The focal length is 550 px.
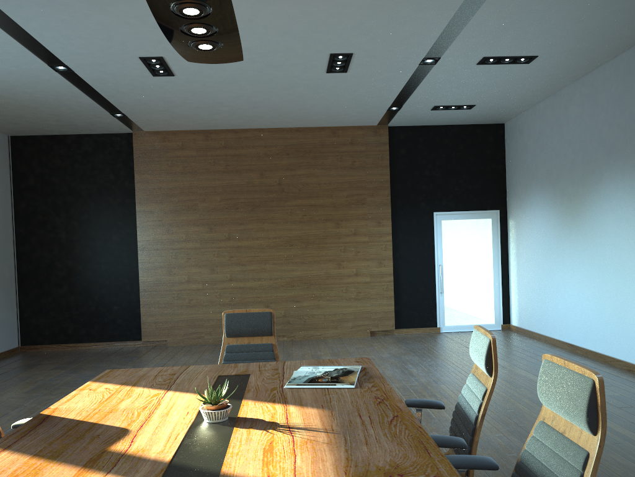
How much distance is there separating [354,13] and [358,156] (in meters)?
4.62

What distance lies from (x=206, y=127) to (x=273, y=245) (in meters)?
2.30

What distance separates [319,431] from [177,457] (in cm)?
58

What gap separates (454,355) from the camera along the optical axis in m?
7.77

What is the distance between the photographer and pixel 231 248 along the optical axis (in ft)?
31.4

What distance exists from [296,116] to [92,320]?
4.95 meters

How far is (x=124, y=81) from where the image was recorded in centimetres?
673

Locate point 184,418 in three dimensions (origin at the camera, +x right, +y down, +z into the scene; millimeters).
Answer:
(-613, 711, 2533)

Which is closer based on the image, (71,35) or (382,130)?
(71,35)

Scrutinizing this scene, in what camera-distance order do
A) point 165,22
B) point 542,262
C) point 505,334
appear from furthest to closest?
point 505,334 → point 542,262 → point 165,22

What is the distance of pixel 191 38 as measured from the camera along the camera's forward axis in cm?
249

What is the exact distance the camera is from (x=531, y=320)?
9.10 metres

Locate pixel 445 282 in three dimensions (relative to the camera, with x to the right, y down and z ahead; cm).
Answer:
(231, 34, 991)

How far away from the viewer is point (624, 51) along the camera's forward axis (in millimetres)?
6356

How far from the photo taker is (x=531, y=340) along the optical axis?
880 centimetres

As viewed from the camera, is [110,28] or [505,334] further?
[505,334]

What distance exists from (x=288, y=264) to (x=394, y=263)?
1.88 metres

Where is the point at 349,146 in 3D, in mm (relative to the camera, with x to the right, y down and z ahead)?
(560, -2060, 9633)

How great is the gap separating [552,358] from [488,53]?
513 centimetres

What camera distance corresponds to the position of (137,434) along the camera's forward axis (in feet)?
7.63

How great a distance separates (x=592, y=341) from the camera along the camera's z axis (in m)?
7.27

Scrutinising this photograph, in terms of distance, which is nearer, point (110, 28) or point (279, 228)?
point (110, 28)

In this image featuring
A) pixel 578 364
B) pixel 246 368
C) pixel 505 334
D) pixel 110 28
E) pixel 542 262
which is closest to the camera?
pixel 578 364
